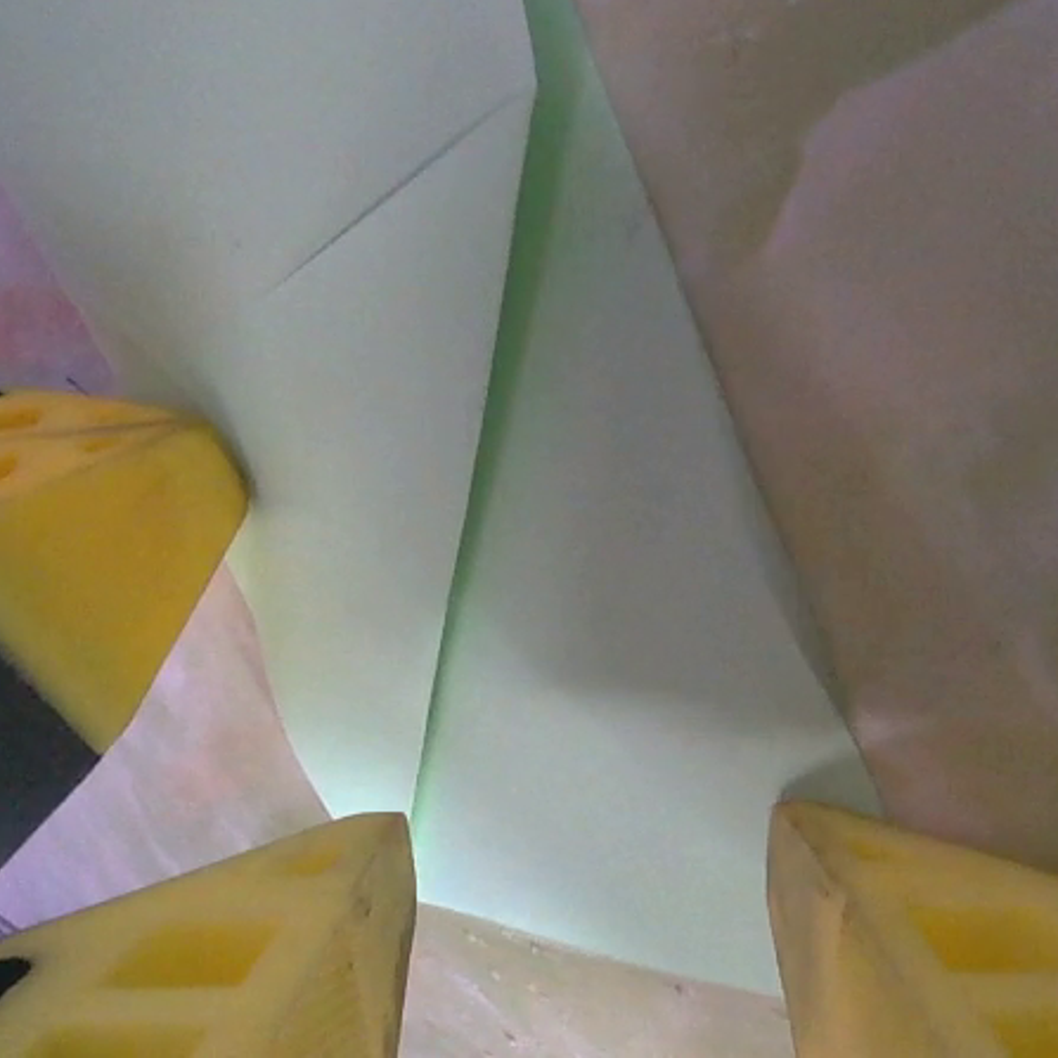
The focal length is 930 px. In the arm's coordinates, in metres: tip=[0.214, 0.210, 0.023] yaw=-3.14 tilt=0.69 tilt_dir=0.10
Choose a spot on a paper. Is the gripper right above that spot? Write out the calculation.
Paper: at (249, 128)
Spot straight below the gripper: (663, 778)
Gap right in the image ≈ -0.054 m
Gap up in the image ≈ 0.065 m
Image right, in the arm's axes = (cos(yaw), sin(yaw)) = (cos(-3.14), sin(-3.14)) = (-1.000, -0.002)
Image up, in the arm's axes = (-sin(yaw), cos(yaw)) = (0.002, -1.000)
Move = gap right · image right + gap up · image up = -0.054 · (-1.000, -0.002) + 0.065 · (0.002, -1.000) = (0.054, -0.065) m
New position = tip + move = (0.214, 0.210) + (0.054, -0.065) = (0.268, 0.145) m
Length of the move = √(0.054² + (-0.065)²) = 0.085 m
Lined up (within 0.02 m)? 0.085 ≥ 0.02, so no
